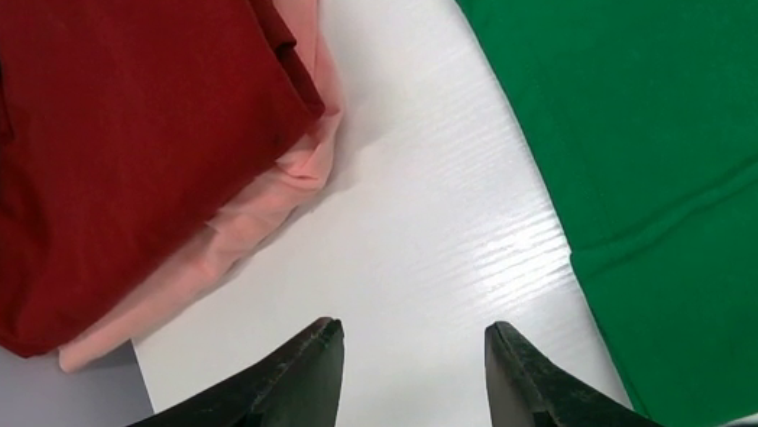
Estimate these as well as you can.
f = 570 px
To remove the part of the red cloth at x=148, y=86 from the shot by discarding one half, right or left, which half goes? left
To centre the green cloth at x=689, y=60 in a zoomed-in view, which direction should the view window pan, right or left? right
